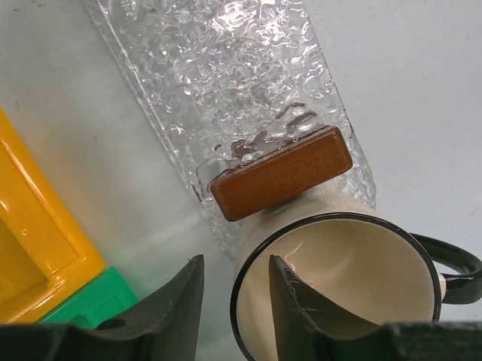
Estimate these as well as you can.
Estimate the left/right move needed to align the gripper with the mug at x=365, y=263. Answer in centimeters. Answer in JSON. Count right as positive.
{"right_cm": 6.6}

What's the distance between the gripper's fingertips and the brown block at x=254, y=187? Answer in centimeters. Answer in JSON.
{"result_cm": 2.9}

